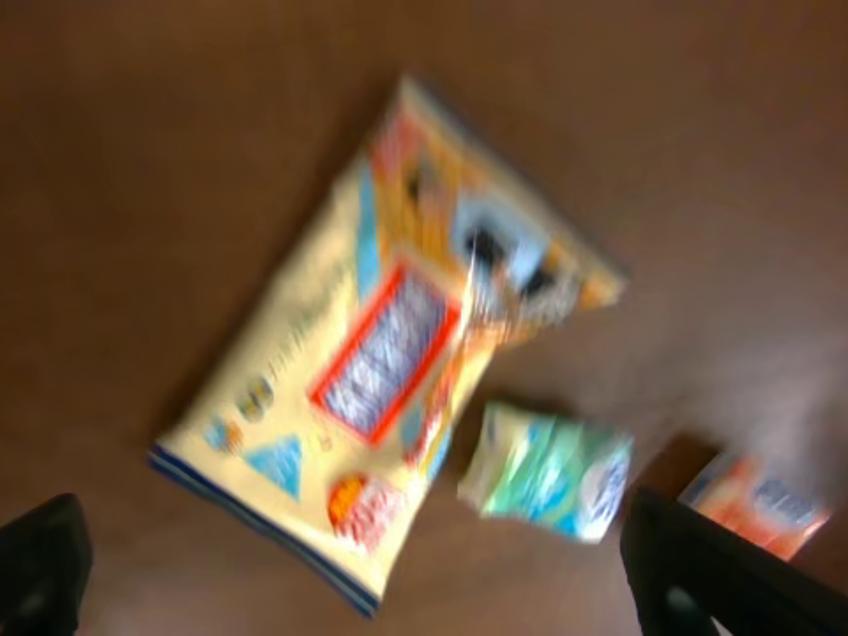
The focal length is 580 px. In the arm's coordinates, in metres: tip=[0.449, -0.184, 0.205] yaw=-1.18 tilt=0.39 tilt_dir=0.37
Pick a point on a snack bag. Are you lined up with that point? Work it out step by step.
Snack bag: at (737, 493)
Going straight down, the gripper lands at: (355, 361)
Gap right in the image ≈ 0.212 m
Gap up in the image ≈ -0.076 m
Image right, in the arm's axes = (cos(yaw), sin(yaw)) = (cos(-1.18), sin(-1.18)) = (0.381, -0.925)
Image up, in the arm's axes = (-sin(yaw), cos(yaw)) = (0.925, 0.381)
Move = gap right × image right + gap up × image up = 0.212 × (0.381, -0.925) + (-0.076) × (0.925, 0.381) = (0.010, -0.225) m
New position = tip + move = (0.449, -0.184) + (0.010, -0.225) = (0.459, -0.409) m
Distance to move = √(0.010² + (-0.225)²) = 0.225 m
Lined up (within 0.02 m)? 0.225 ≥ 0.02, so no
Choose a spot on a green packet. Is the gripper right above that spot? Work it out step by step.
Green packet: at (548, 469)
Going straight down, the gripper lands at: (355, 361)
Gap right in the image ≈ 0.097 m
Gap up in the image ≈ -0.054 m
Image right, in the arm's axes = (cos(yaw), sin(yaw)) = (cos(-1.18), sin(-1.18)) = (0.381, -0.925)
Image up, in the arm's axes = (-sin(yaw), cos(yaw)) = (0.925, 0.381)
Move = gap right × image right + gap up × image up = 0.097 × (0.381, -0.925) + (-0.054) × (0.925, 0.381) = (-0.013, -0.110) m
New position = tip + move = (0.449, -0.184) + (-0.013, -0.110) = (0.436, -0.294) m
Distance to move = √((-0.013)² + (-0.110)²) = 0.111 m
Lined up (within 0.02 m)? 0.111 ≥ 0.02, so no
